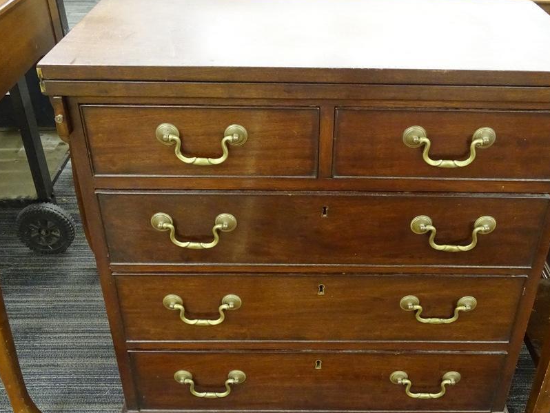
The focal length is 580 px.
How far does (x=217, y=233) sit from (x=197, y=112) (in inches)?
7.9

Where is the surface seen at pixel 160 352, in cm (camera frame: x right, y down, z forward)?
(-21, 26, 106)

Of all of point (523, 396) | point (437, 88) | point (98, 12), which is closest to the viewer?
point (437, 88)

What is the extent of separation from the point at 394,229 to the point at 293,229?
0.16m

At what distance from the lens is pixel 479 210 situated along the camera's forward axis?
2.89 ft

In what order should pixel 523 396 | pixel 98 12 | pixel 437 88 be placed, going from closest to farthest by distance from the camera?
pixel 437 88, pixel 98 12, pixel 523 396

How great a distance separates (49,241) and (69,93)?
108cm

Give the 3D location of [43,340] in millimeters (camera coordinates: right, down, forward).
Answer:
(-586, 341, 1506)

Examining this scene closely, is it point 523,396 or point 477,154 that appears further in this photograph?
point 523,396

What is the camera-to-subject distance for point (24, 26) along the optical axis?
125 centimetres

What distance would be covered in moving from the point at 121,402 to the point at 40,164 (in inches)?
31.8

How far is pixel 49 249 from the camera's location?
1772 mm

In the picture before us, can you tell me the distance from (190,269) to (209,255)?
4 cm

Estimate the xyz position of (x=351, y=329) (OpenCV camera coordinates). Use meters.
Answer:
(0.14, 0.22, 1.03)

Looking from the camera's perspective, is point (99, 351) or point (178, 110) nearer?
point (178, 110)

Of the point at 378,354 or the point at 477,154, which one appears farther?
the point at 378,354

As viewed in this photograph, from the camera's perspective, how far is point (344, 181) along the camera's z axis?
2.83ft

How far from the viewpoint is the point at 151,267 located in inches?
38.0

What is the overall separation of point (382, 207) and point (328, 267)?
0.47 ft

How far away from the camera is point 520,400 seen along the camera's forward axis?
1311mm

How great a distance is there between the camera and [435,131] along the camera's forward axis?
2.68ft

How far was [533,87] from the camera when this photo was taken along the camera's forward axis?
77cm

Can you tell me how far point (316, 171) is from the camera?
86cm
